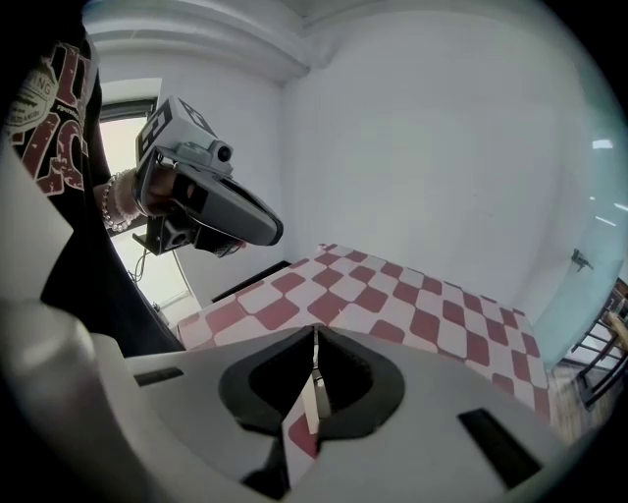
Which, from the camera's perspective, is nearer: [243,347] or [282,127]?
[243,347]

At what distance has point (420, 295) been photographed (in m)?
0.348

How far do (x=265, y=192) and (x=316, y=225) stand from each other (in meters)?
0.579

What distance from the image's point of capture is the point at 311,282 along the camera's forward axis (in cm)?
40.0

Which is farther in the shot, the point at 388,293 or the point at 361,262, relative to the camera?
the point at 361,262

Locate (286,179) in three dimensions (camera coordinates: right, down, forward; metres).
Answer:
(-0.288, -0.702, 1.339)

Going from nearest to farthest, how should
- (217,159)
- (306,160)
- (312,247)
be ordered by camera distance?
1. (217,159)
2. (306,160)
3. (312,247)

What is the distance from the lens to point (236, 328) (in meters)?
0.253

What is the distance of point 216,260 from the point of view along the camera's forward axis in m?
1.081

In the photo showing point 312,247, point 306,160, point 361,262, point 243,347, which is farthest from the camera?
point 312,247

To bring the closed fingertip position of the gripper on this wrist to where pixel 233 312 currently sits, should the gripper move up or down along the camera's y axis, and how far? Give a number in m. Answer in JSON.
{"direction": "down", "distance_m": 0.081}

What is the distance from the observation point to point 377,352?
0.209 feet

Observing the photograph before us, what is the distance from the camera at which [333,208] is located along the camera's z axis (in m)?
1.163

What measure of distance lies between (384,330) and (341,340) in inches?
9.34

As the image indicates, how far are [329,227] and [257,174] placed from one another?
79.1 cm

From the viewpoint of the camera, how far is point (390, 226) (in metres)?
0.953

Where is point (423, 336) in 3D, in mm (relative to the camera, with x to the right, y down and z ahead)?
(218, 172, 237)

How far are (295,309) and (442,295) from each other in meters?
0.408

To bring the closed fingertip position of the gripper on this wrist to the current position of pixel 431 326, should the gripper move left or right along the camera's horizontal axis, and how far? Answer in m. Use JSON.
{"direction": "right", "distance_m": 0.260}

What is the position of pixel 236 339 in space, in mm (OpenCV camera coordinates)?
(-146, 162, 232)

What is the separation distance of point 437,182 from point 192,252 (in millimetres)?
1678

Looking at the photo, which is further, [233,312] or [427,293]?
[427,293]

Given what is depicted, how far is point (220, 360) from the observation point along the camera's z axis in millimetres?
52

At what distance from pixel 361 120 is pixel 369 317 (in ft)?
3.767

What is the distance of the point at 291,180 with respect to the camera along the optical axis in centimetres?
130.3

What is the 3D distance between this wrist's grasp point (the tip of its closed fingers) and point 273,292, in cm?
27.6

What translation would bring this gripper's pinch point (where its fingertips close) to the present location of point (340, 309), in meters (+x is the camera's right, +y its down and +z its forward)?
(0.061, 0.076, 0.207)
